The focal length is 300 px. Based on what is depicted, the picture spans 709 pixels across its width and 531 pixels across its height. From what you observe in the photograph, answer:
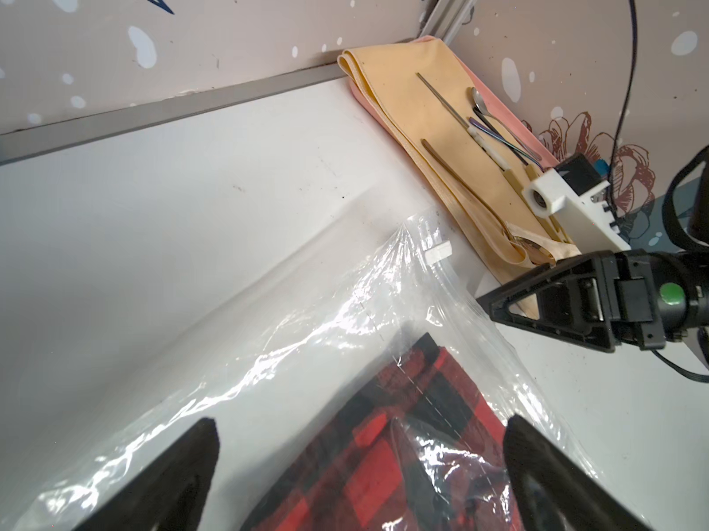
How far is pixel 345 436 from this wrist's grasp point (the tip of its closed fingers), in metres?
0.12

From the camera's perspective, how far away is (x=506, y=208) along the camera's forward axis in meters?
0.39

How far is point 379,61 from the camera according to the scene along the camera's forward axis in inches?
14.73

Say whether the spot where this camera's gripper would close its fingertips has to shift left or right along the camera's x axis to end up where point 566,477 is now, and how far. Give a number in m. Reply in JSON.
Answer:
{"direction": "right", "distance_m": 0.048}

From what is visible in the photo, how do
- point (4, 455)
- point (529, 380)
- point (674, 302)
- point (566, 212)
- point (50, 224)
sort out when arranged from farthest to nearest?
point (529, 380) → point (566, 212) → point (674, 302) → point (50, 224) → point (4, 455)

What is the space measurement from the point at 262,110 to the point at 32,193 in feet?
0.60

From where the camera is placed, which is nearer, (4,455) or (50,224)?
(4,455)

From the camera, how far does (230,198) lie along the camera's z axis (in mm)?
241

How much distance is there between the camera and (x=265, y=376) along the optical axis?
0.20 meters

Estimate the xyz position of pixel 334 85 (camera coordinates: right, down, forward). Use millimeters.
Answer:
(-24, -202, 352)

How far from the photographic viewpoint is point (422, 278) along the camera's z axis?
0.29 metres

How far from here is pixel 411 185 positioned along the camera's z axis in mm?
339

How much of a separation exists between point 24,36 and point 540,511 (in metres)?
0.35

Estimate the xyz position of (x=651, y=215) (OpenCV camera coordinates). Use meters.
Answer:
(0.472, -0.074, 0.464)

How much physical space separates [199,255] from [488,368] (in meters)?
0.27

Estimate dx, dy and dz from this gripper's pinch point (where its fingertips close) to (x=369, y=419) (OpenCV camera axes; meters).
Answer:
(0.009, 0.054, 0.118)

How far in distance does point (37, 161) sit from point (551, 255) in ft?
1.57

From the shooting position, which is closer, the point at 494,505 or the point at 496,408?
the point at 494,505

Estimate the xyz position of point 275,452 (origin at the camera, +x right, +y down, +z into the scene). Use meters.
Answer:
(-0.048, 0.108, 0.186)

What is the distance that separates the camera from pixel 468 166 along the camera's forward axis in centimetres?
39.6

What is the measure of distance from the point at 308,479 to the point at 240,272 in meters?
0.14

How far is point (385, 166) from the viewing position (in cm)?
33.4

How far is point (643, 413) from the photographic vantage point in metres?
0.35

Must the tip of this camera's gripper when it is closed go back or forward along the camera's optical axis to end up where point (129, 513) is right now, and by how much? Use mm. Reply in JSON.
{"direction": "back", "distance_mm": 33}

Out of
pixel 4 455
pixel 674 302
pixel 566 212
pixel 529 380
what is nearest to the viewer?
pixel 4 455

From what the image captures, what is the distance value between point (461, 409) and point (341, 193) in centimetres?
20.9

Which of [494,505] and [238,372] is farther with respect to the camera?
[494,505]
